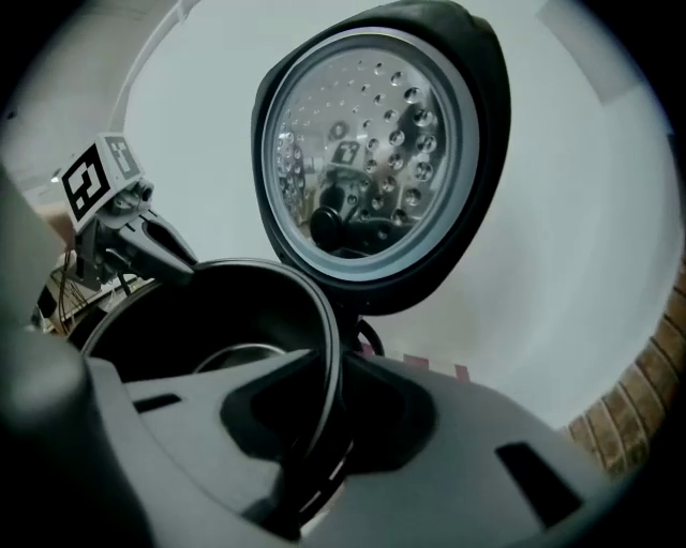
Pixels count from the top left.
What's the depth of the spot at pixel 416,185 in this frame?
~9.1 cm
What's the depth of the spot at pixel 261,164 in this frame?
~18.1 cm
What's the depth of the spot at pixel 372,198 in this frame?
~11.8 cm
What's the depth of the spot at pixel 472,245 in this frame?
~21.8 cm
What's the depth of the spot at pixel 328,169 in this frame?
~13.3 cm
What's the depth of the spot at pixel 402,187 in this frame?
~9.9 cm
